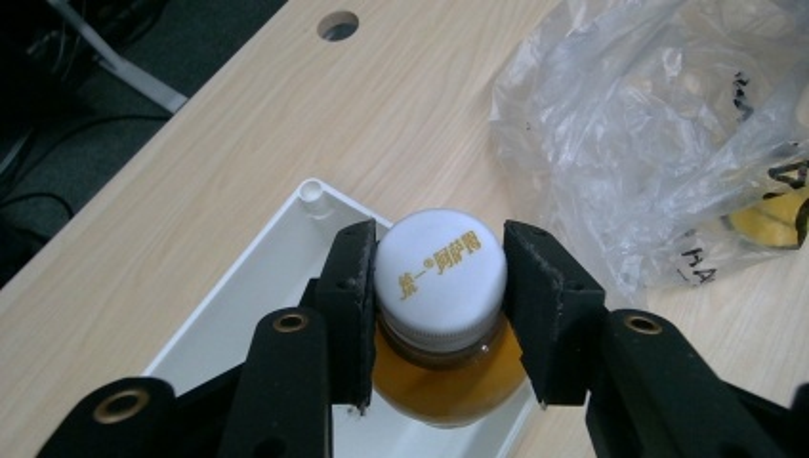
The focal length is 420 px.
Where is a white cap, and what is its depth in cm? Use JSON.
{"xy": [439, 273], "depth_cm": 9.0}
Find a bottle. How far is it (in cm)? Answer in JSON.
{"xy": [447, 367], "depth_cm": 9.5}
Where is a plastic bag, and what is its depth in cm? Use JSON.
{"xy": [649, 109], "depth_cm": 28.0}
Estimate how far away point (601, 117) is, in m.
0.286
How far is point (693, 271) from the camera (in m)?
0.292
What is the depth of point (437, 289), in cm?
8.8
